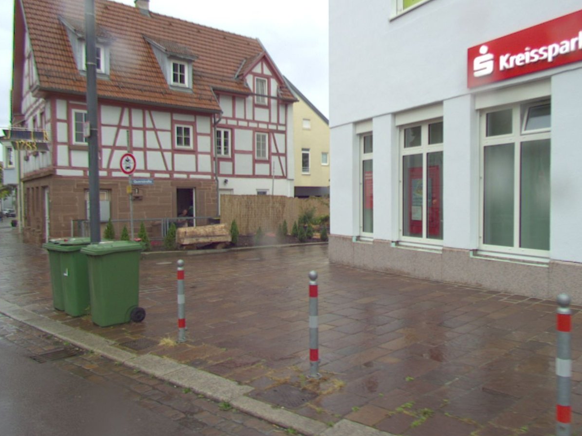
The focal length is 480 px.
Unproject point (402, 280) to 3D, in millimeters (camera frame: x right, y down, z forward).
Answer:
(2242, 1220, 9606)

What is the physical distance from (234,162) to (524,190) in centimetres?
1733

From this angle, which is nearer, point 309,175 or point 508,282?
point 508,282

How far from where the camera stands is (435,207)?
941 centimetres

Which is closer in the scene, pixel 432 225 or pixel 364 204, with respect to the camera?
pixel 432 225

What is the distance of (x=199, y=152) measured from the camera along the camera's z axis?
825 inches

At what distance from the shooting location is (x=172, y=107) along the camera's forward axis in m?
19.8

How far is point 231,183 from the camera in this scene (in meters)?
23.3

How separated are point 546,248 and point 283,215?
1575 centimetres

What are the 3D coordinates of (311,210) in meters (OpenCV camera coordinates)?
(1.25, -0.48, 28.84)

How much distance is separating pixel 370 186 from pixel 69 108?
12.1 meters

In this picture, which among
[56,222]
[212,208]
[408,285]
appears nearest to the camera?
[408,285]

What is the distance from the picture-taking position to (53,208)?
17.5 meters

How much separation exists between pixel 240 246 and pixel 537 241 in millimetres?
10146

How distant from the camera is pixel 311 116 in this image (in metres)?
38.7

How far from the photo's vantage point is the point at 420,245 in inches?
376

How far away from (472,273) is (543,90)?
305 cm

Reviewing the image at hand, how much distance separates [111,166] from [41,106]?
3.44m

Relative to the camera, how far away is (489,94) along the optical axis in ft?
25.4

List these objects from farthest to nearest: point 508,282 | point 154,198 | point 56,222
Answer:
point 154,198 > point 56,222 > point 508,282

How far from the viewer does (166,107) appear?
19828 millimetres

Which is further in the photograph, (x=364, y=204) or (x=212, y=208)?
(x=212, y=208)

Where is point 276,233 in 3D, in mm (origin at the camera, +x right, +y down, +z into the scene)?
(-535, 562, 18514)
